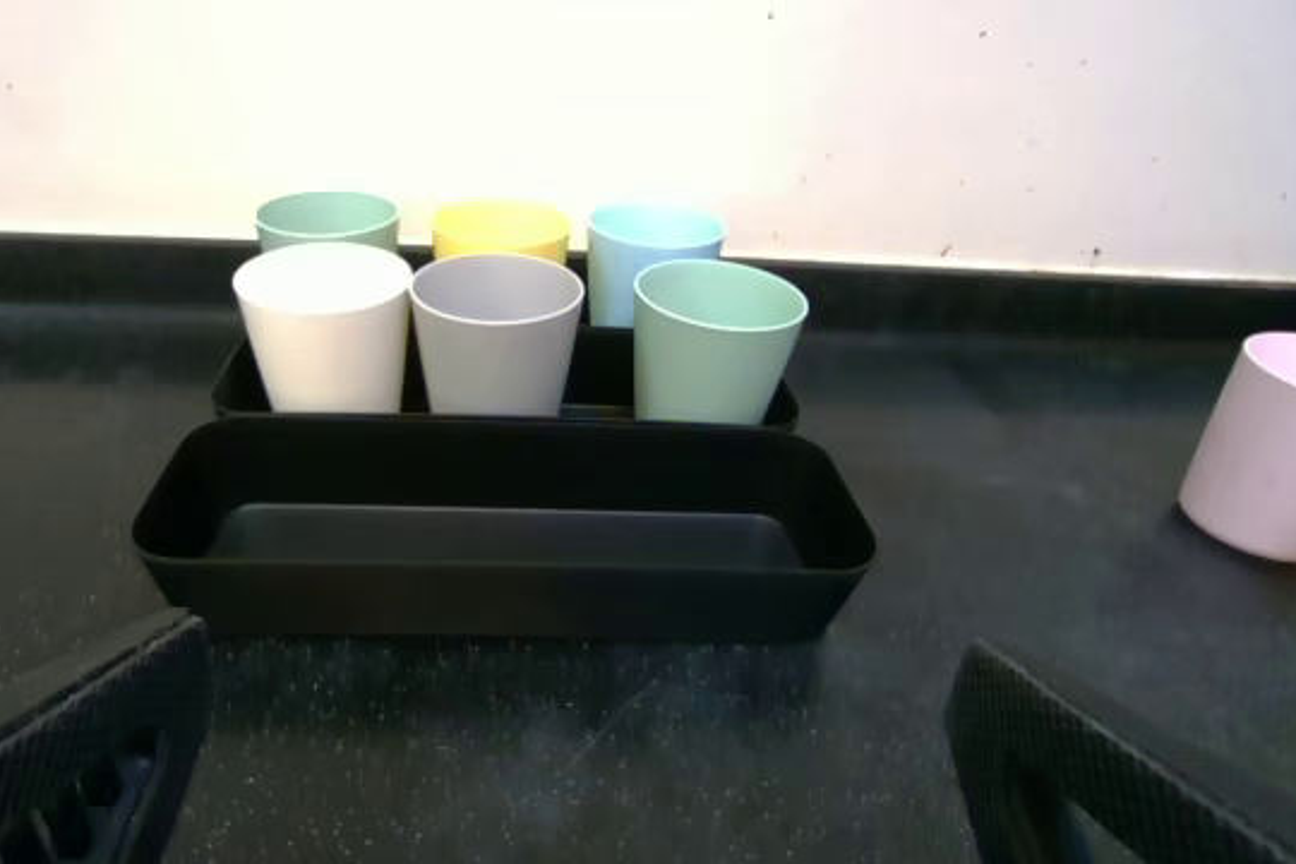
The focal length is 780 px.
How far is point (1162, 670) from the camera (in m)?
0.31
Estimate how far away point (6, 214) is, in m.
0.52
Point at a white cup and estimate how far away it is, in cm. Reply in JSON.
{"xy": [320, 289], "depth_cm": 37.1}
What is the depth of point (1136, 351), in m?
0.55
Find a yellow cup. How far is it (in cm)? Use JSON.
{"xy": [505, 217], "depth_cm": 46.7}
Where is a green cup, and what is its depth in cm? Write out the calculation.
Pixel: (687, 337)
Edges: (637, 338), (793, 345)
Size in the image = √((793 - 637)² + (345 - 338)²) = 156 px
True size ≈ 6.9 cm
Distance = focal length × true size / size in the image = 780 × 6.9 / 156 = 34.5 cm
